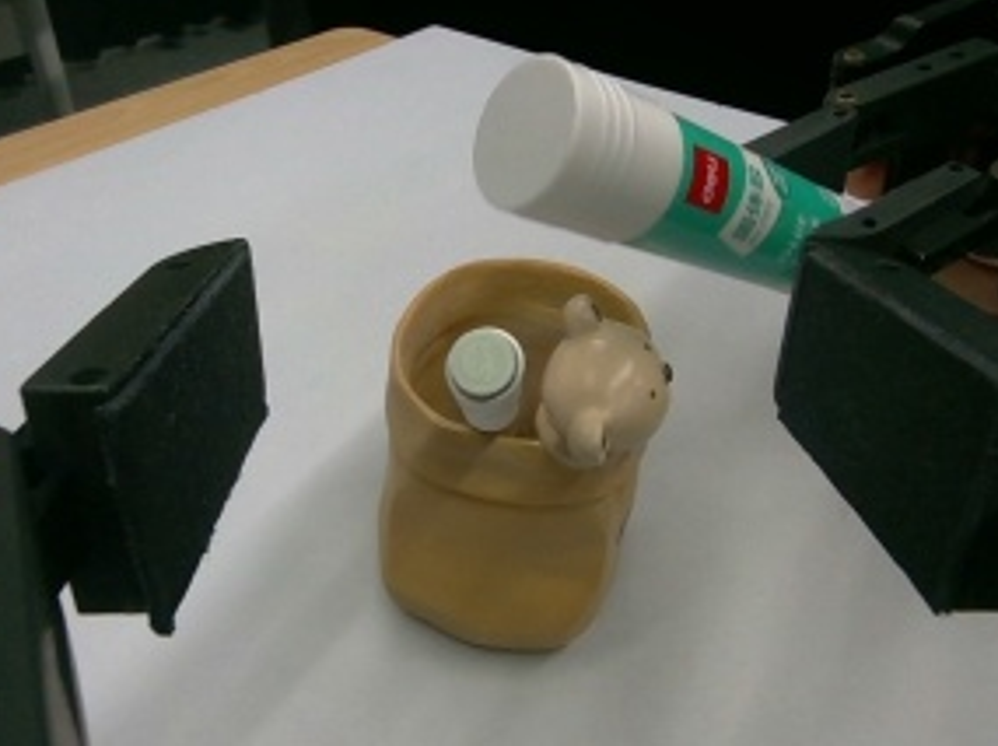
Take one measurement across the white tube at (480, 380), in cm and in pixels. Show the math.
Real size ≈ 1.2 cm
Endpoints: (446, 380), (523, 380)
Size in the image = 523 - 446 = 77 px
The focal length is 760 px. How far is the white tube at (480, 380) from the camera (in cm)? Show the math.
Distance = focal length · real size / size in the image = 760 · 1.2 / 77 = 11.8 cm
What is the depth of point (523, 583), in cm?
19.1
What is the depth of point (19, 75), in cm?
200.4
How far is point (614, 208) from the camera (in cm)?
12.8
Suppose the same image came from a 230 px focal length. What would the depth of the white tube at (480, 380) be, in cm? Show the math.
Distance = focal length · real size / size in the image = 230 · 1.2 / 77 = 3.6 cm
